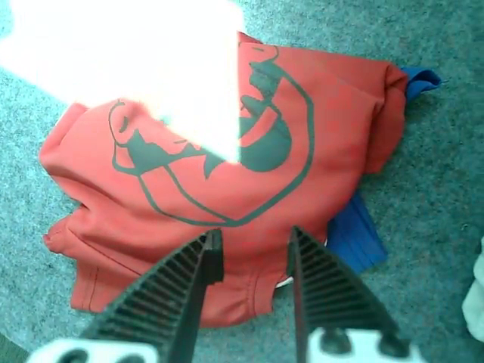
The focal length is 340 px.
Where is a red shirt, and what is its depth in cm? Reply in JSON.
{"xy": [227, 189], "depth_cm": 20.4}
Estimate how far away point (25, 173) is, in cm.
28.9
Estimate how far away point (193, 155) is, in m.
0.210
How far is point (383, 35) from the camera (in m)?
0.243
